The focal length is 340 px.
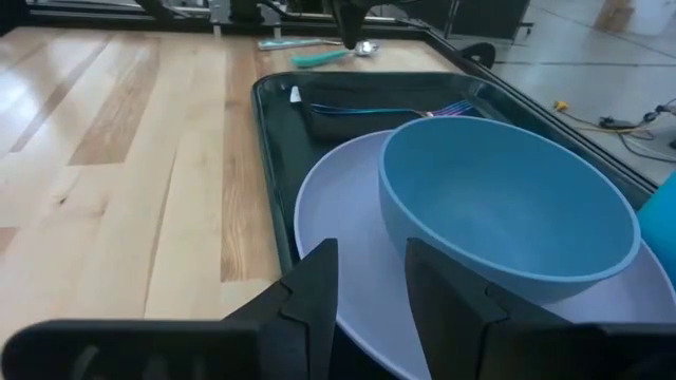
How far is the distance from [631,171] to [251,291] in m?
0.407

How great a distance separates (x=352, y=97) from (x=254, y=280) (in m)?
0.305

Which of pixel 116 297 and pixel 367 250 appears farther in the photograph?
pixel 367 250

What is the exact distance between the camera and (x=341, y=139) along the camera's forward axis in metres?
0.378

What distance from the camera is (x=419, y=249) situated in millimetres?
96

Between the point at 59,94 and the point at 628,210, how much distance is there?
1.831 ft

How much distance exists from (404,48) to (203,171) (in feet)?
1.701

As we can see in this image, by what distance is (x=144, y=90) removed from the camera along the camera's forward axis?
434mm

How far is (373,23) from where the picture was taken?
2.391 ft

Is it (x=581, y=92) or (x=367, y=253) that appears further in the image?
(x=581, y=92)

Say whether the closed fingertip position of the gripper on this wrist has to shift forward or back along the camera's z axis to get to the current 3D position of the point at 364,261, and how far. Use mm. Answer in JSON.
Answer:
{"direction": "forward", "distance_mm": 143}

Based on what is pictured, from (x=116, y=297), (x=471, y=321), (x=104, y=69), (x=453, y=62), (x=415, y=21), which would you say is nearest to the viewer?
(x=471, y=321)

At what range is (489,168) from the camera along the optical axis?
0.919 ft

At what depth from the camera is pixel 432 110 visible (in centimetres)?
46.1

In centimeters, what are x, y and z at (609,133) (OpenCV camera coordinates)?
(211.0, -45.3, 265.2)

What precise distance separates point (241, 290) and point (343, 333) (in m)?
0.073

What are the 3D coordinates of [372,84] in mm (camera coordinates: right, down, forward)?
(47, -155, 498)

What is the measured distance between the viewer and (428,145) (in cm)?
27.2

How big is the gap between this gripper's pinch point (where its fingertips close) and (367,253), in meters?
0.153

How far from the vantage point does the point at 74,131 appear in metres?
0.348

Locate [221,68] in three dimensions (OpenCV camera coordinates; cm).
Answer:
(-17.8, -18.6, 51.4)

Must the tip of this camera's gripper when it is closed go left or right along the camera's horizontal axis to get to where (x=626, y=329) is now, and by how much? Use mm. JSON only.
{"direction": "right", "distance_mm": 19}

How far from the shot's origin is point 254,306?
6.4 centimetres

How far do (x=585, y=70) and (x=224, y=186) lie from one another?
465.2 cm

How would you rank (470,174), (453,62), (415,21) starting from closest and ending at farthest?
(470,174), (453,62), (415,21)

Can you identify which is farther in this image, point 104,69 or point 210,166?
point 104,69

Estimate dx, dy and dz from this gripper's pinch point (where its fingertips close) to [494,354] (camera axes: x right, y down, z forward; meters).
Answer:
(0.015, 0.008, -0.053)
